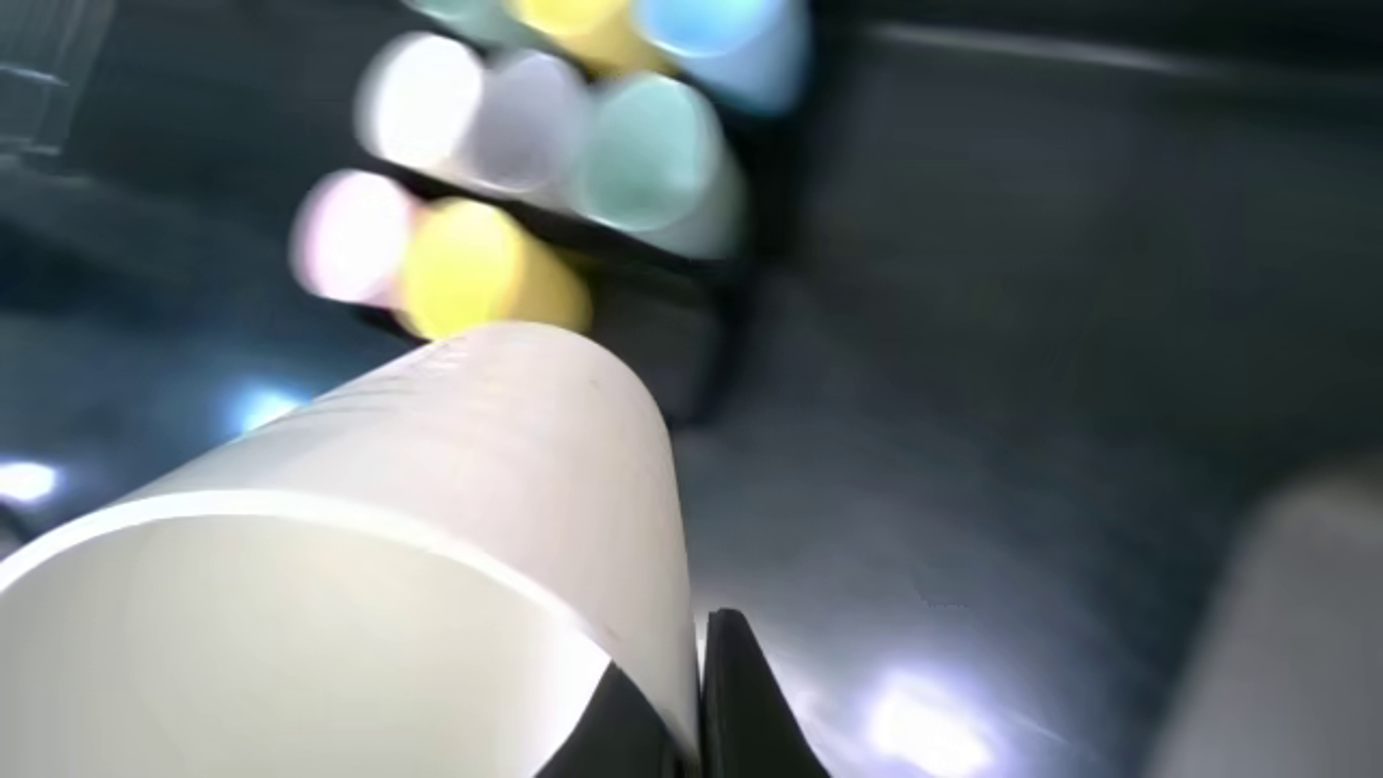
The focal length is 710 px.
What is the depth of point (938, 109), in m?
0.360
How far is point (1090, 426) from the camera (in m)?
0.317
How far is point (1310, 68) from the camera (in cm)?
30.0
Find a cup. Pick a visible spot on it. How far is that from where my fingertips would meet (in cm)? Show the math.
Where the fingertips would meet: at (690, 647), depth: about 9.7 cm
Cup: at (655, 180), depth: about 32.7 cm
Forward = object depth - fingertip depth = 32.7 - 9.7 = 23.0 cm
Right of the fingertips: about -1.5 cm
Down from the fingertips: about -13.4 cm
Distance = sqrt(forward^2 + right^2 + down^2) = sqrt(23.0^2 + (-1.5)^2 + (-13.4)^2) = 26.7 cm
